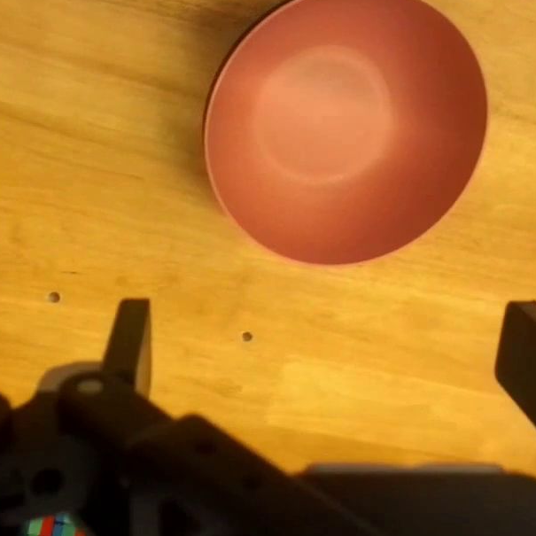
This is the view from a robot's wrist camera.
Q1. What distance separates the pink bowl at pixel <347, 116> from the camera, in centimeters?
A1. The depth is 46 centimeters.

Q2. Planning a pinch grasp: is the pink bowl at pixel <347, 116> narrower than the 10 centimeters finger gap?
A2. No.

